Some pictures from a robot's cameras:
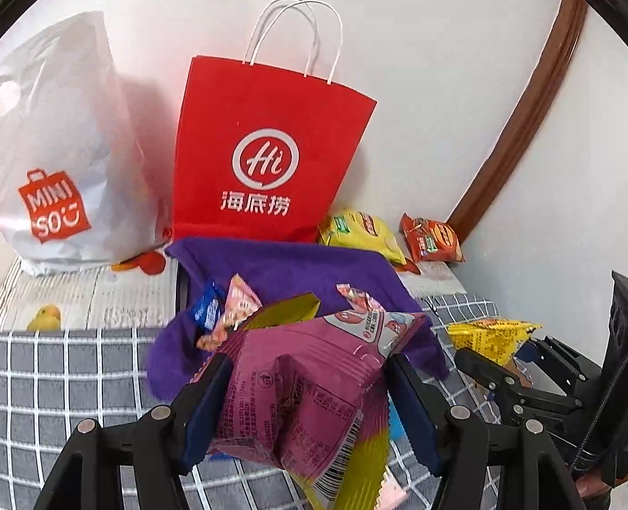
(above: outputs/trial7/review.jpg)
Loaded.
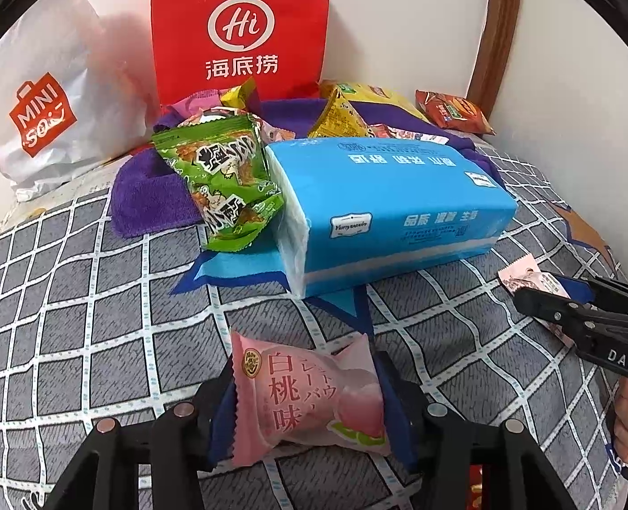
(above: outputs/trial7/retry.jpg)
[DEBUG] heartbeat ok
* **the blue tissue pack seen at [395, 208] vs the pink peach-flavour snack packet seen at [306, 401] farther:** blue tissue pack
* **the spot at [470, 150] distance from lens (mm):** 271
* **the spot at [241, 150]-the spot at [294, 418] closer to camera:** spot at [294, 418]
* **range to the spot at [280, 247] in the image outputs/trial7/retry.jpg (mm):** 161
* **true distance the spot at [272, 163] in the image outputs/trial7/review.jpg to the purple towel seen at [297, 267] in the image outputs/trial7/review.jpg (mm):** 162
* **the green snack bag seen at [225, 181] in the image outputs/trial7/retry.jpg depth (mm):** 126
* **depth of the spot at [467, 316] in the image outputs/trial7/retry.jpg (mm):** 147
